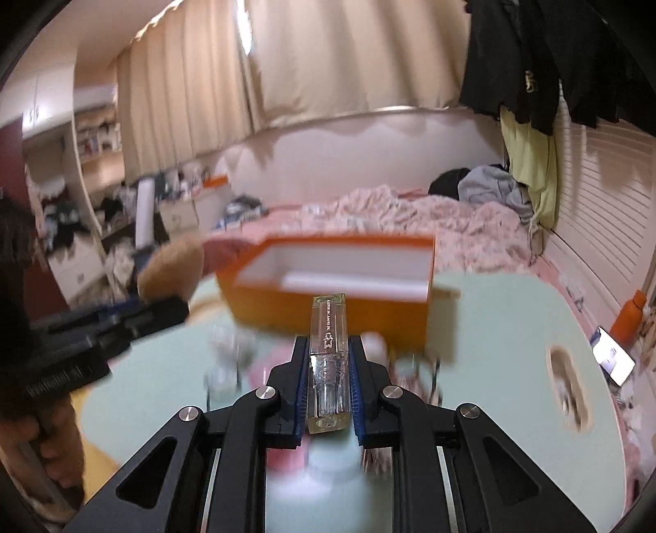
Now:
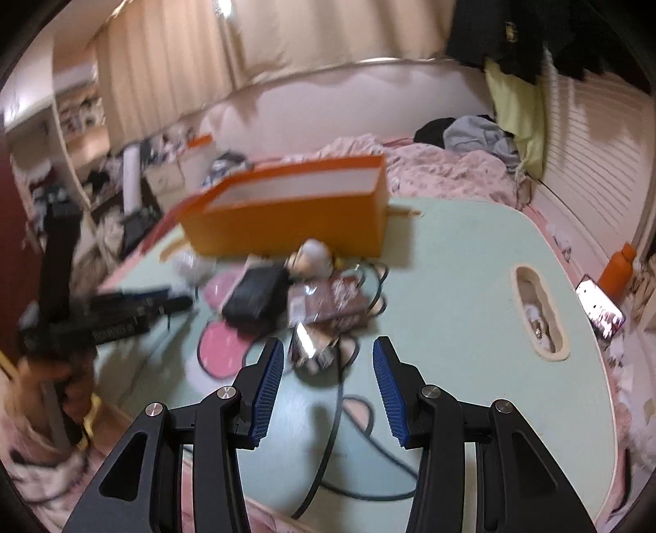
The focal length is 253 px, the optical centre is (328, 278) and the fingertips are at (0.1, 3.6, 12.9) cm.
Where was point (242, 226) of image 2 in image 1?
[292, 306]
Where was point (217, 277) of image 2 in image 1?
[264, 359]
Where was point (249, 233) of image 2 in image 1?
[297, 313]
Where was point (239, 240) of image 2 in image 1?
[285, 317]
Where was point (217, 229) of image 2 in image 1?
[262, 305]
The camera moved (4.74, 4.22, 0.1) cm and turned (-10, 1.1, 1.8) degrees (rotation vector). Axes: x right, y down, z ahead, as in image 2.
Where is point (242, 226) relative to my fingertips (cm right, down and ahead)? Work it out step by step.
In image 1: (292, 306)
Lens distortion: too large to triangulate
Depth by eye ≈ 24.7 cm
Right of the camera ≈ -8.9 cm
Down from the camera ≈ -5.4 cm
Offset = (right, down, depth) - fingertips = (-8.9, -5.4, 24.7) - (0.1, 3.6, 12.9) = (-9.0, -9.0, 11.8) cm
Would closing now pinch that exact spot? no
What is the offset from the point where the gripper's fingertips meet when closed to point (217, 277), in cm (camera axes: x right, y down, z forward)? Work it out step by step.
In image 1: (264, 359)
Lens distortion: too large to triangulate
Depth by eye ≈ 24.1 cm
Right of the camera ≈ -11.3 cm
Down from the camera ≈ -0.1 cm
Offset = (right, down, depth) - fingertips = (-11.3, -0.1, 24.1) - (0.1, 3.6, 12.9) = (-11.4, -3.7, 11.2) cm
Would closing now pinch that exact spot? no
